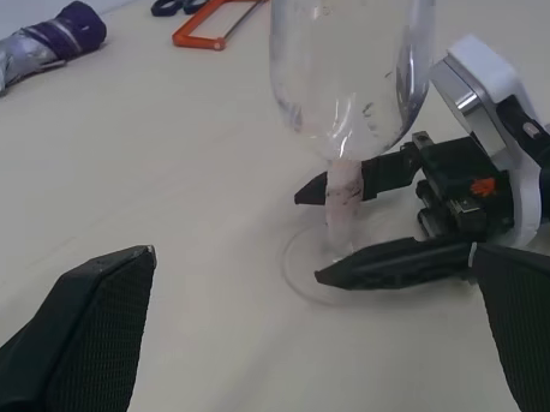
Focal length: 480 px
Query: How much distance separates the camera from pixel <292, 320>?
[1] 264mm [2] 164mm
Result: [1]
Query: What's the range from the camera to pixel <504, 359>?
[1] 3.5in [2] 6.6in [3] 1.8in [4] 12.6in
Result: [1]
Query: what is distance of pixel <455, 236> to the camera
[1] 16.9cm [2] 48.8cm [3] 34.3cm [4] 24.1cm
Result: [4]
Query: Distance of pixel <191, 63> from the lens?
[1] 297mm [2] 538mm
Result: [2]
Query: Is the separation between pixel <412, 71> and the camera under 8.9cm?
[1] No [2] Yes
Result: [1]
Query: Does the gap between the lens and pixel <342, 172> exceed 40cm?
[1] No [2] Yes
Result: [1]
